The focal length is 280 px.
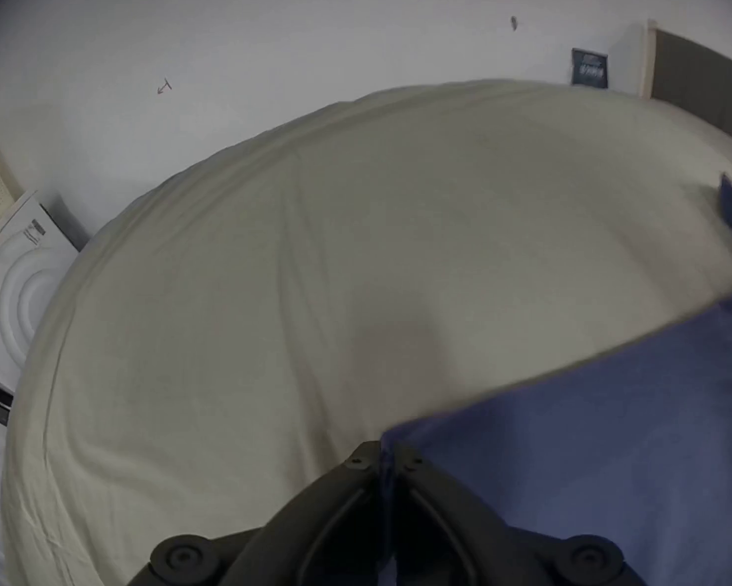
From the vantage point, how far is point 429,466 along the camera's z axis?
80mm

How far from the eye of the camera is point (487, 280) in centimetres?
16.0

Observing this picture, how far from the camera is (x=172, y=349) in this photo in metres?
0.194

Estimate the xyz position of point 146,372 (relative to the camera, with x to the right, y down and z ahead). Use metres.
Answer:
(-0.190, 0.061, 0.188)

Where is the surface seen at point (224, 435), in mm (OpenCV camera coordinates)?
(-86, 81, 139)

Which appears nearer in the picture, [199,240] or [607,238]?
[607,238]

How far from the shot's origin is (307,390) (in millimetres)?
145

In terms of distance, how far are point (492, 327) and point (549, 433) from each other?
2.50 inches

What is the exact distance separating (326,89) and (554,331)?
80.4 cm

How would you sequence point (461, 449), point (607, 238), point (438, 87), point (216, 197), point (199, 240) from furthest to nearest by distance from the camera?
point (438, 87), point (216, 197), point (199, 240), point (607, 238), point (461, 449)

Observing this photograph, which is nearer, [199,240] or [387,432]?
[387,432]

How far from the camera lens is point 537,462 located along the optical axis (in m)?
0.092

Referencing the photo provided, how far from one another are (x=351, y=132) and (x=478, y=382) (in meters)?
0.400

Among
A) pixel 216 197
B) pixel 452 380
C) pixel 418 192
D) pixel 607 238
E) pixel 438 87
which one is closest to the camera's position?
pixel 452 380

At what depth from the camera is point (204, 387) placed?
0.537ft

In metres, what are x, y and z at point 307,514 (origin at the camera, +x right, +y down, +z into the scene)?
(-0.016, 0.056, 0.056)

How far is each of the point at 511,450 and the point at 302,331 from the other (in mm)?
134

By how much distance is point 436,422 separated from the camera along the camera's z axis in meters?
0.118

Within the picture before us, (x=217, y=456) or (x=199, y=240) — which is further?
(x=199, y=240)

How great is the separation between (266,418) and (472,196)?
22.0cm

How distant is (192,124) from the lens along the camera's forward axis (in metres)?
0.639

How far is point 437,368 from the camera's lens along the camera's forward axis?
0.135 m

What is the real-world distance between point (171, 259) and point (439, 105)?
1.533 feet
